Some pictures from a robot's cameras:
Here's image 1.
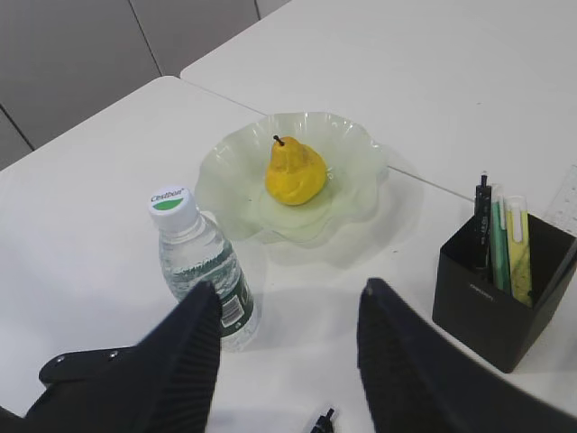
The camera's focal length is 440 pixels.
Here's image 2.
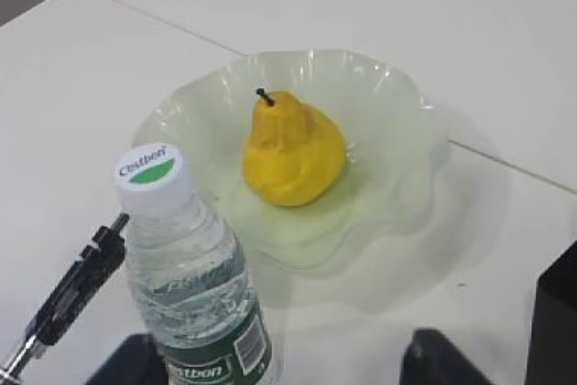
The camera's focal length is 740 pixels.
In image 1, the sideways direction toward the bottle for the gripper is left.
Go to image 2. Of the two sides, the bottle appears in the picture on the left.
